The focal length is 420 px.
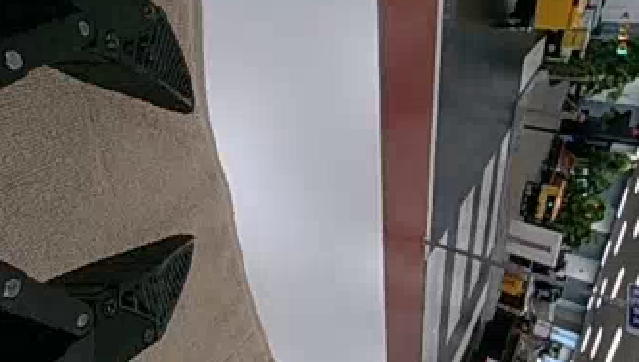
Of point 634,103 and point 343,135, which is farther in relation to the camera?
point 634,103

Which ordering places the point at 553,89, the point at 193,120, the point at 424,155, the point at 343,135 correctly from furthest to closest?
the point at 553,89 > the point at 424,155 > the point at 343,135 > the point at 193,120

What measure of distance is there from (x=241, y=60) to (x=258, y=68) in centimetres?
2.1

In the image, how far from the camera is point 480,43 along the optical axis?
3859mm

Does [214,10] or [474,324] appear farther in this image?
[474,324]

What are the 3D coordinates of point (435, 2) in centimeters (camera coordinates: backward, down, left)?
(-281.6, -123.6, -80.9)

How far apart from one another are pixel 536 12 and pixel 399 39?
8.096 feet

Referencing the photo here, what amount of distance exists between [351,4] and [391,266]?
9.817 feet

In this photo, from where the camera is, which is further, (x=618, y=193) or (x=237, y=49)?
(x=618, y=193)

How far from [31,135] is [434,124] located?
127.47 inches

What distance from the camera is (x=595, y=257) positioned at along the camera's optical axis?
10607 millimetres

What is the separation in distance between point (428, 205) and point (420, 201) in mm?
202

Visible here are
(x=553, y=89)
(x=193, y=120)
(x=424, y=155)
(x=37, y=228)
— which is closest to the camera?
(x=37, y=228)

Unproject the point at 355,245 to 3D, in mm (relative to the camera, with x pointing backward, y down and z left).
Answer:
(-567, 87, -49)

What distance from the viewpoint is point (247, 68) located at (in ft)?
1.104

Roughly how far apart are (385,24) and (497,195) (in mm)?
4591

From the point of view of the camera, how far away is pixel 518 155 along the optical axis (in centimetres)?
700.8

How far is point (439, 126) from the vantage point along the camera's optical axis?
3.390 metres

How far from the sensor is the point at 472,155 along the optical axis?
4.468 metres

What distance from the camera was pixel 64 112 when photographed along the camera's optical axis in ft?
0.762

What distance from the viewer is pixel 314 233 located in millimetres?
477

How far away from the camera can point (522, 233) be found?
7134 millimetres

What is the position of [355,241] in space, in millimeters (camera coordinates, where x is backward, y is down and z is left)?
(-565, 82, -49)
